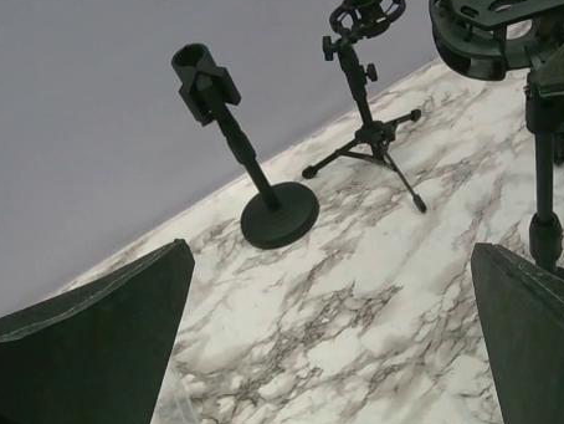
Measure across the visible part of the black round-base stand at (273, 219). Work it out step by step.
Real size ≈ 10.8 cm
Edge pixels: (243, 236), (315, 196)
Apparent size = √((315 - 243)² + (236 - 196)²) = 82 px
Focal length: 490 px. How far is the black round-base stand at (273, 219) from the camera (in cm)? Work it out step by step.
Distance from the camera = focal length · real size / apparent size = 490 · 10.8 / 82 = 64.5 cm
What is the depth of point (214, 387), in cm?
51.3
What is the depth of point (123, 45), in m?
0.584
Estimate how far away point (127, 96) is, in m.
0.616
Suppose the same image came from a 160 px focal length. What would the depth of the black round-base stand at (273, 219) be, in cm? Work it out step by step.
Distance from the camera = focal length · real size / apparent size = 160 · 10.8 / 82 = 21.1 cm
